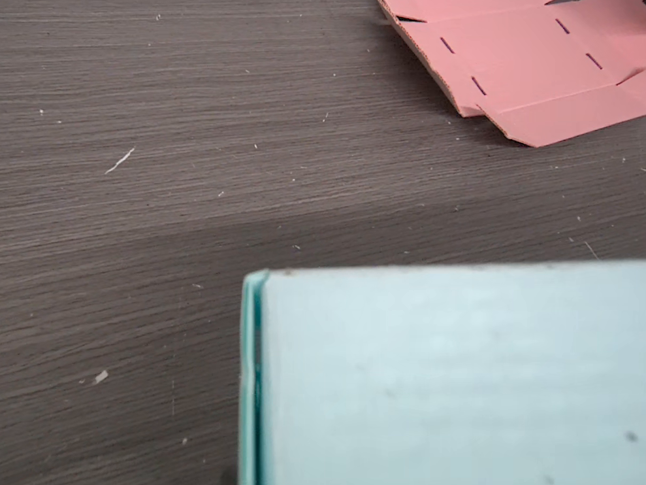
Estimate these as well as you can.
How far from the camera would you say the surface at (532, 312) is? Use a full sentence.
Looking through the camera, the surface at (532, 312) is about 2.9 inches away.
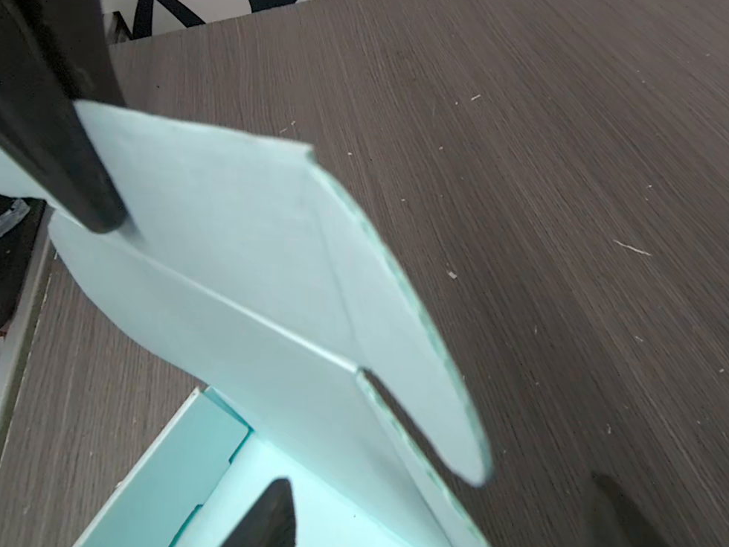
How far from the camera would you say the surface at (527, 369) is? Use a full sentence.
Looking through the camera, the surface at (527, 369) is about 10.6 inches away.
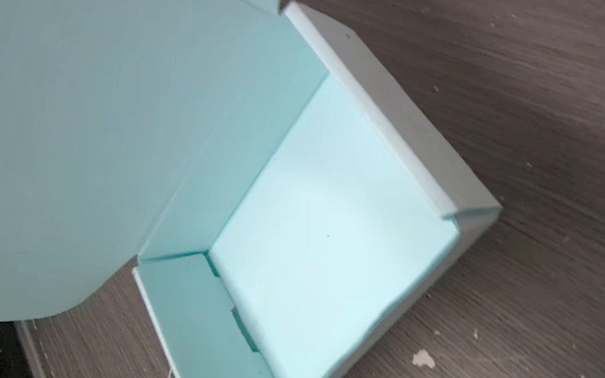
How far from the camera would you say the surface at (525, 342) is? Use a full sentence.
Looking through the camera, the surface at (525, 342) is about 7.2 inches away.
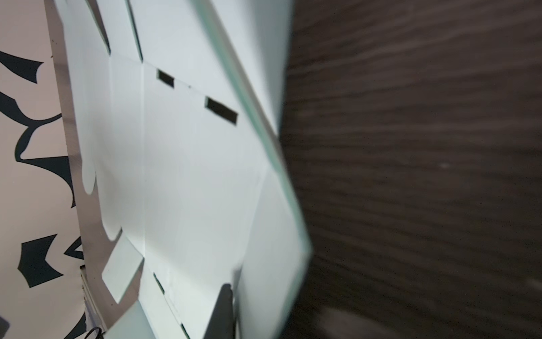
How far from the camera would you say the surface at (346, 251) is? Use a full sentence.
Looking through the camera, the surface at (346, 251) is about 2.7 inches away.
